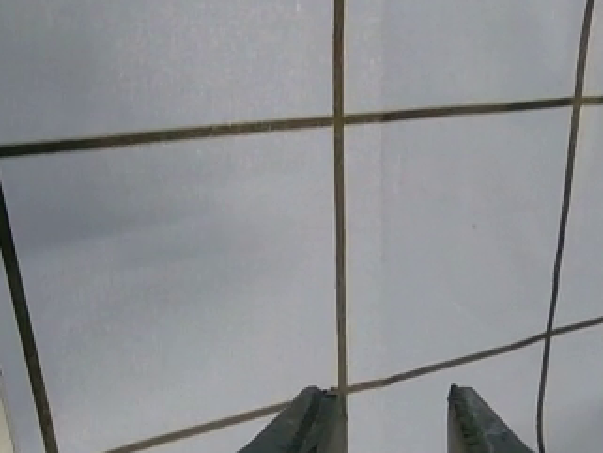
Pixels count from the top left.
Relative to the camera, the point at (449, 373) sits at a depth of 241 mm.
Between the point at (17, 87) and the point at (562, 55), the one that comes first in depth is the point at (17, 87).
Given the point at (235, 6) and the point at (406, 200), the farther one from the lens is the point at (406, 200).
From the viewpoint of this photo, the point at (34, 226) is 177 mm away.
Measured from the camera, the point at (376, 444) is 237 mm away.
The straight-line distance between the point at (235, 6) and the point at (406, 200) is 71 mm.
